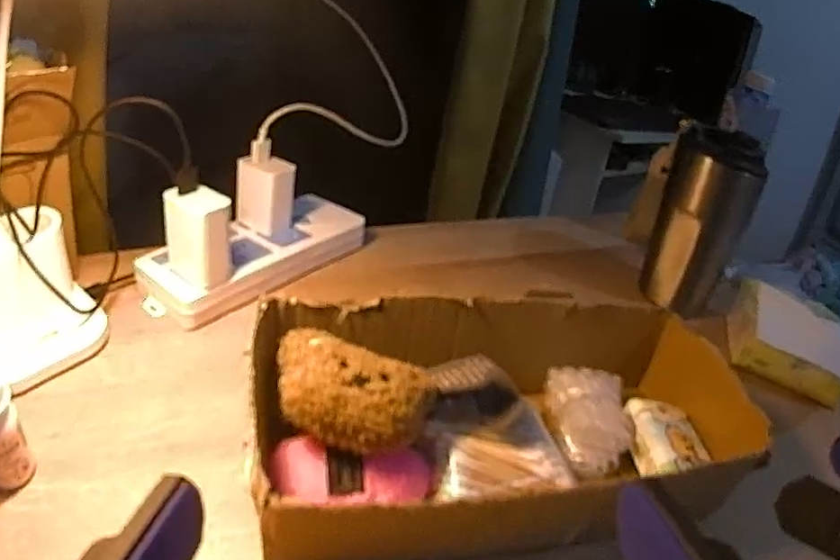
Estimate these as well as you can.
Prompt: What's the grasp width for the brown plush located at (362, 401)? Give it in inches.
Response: I'd estimate 1.9 in.

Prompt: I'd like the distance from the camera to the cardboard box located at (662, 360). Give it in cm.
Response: The cardboard box located at (662, 360) sits about 34.2 cm away.

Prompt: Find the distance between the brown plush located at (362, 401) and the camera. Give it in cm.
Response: The camera is 22.8 cm from the brown plush located at (362, 401).

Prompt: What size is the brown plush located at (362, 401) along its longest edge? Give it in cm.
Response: I'd put the brown plush located at (362, 401) at 6.8 cm.

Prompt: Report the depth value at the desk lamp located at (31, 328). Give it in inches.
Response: 11.6 in.

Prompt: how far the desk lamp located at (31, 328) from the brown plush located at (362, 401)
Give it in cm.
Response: 23.3 cm or so.

